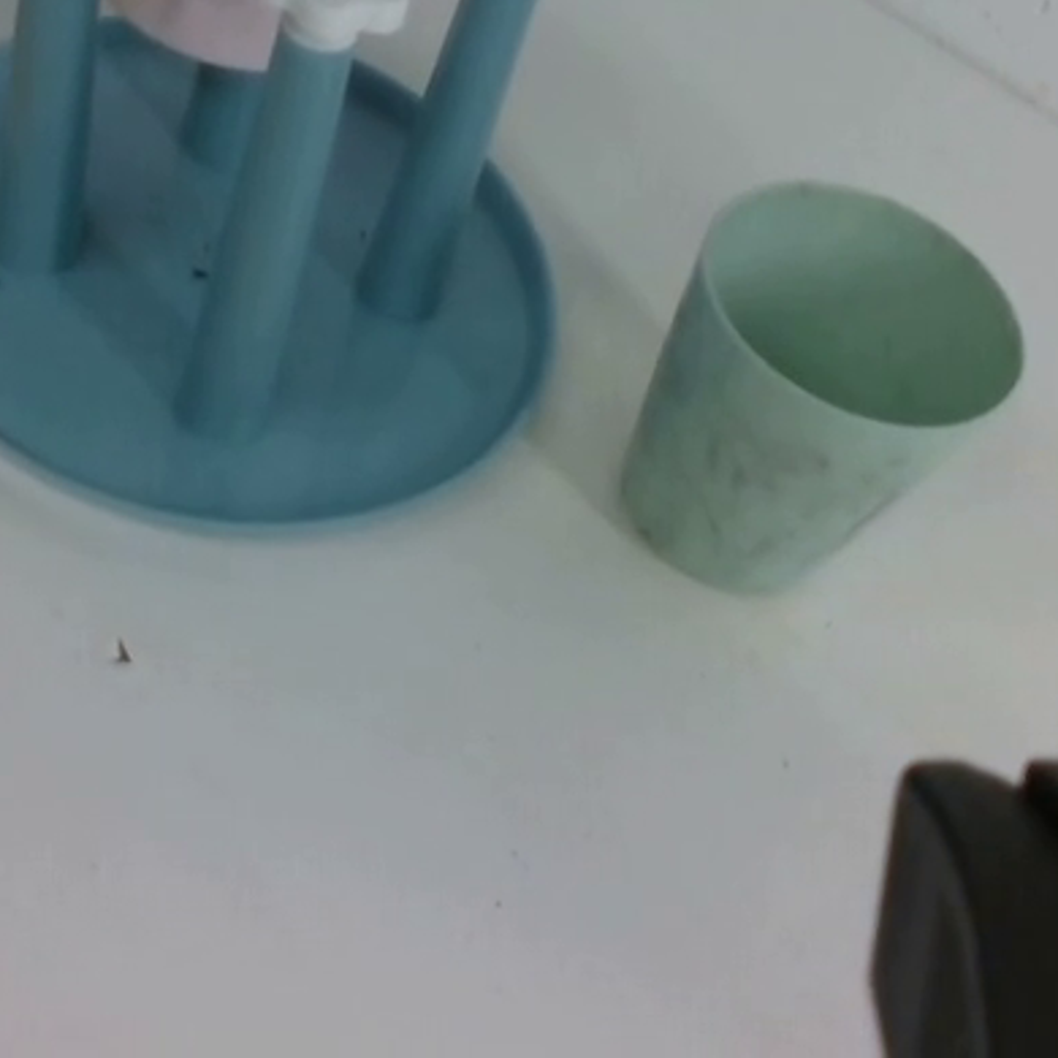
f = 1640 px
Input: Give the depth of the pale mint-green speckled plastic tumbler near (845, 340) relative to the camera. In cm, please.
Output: Approximately 43.4 centimeters.
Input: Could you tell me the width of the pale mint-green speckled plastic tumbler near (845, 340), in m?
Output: Approximately 0.070 meters.
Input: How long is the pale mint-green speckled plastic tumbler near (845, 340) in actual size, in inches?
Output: Approximately 4.1 inches.
